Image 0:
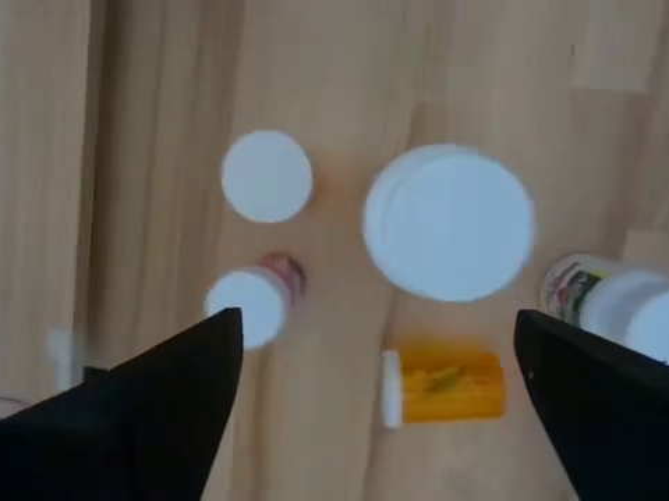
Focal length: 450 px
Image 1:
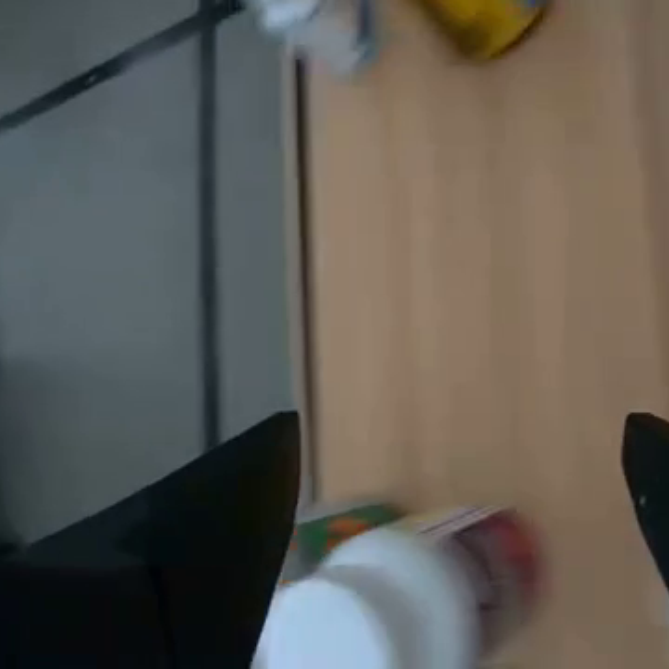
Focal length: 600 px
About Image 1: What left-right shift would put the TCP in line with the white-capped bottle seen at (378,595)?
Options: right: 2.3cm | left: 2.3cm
left: 2.3cm
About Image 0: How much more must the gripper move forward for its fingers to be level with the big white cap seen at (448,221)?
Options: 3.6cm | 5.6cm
5.6cm
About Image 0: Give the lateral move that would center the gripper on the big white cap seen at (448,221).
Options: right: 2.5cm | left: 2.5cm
right: 2.5cm
